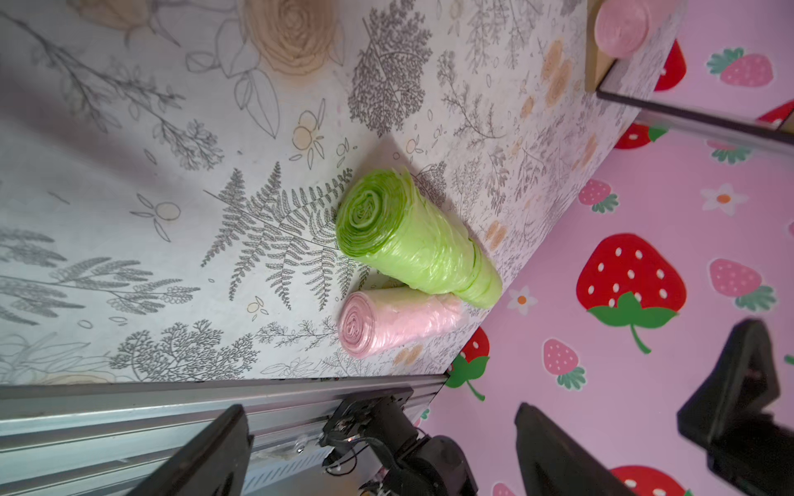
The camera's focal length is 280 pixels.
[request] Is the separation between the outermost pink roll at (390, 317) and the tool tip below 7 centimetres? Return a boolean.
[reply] false
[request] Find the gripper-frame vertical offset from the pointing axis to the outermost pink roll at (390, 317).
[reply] down: 2.1 inches
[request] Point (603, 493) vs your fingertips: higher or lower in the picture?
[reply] lower
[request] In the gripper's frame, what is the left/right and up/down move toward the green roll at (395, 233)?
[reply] right: 0.2 inches / up: 1.2 inches
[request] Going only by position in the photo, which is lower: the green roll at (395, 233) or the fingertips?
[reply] the fingertips
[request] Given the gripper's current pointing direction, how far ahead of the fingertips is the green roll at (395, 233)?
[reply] 3.2 inches
